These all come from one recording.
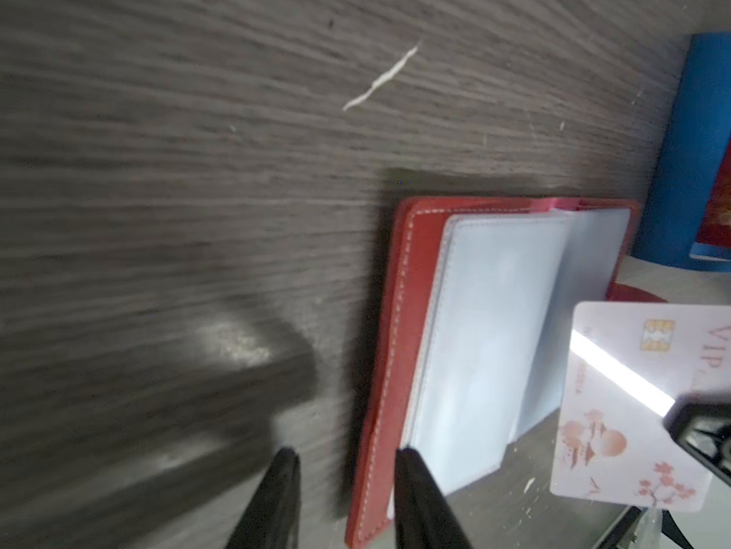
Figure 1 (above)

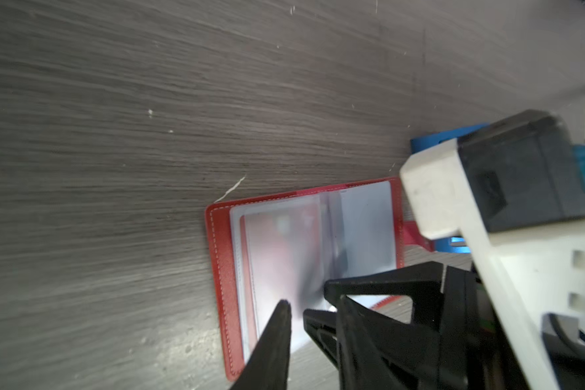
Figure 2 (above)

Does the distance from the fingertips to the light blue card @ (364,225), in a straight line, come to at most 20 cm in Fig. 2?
Yep.
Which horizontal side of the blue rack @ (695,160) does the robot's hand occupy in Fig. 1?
Left.
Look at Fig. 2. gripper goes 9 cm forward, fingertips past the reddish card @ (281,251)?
Yep.
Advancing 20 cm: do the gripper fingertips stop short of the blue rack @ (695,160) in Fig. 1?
Nope.
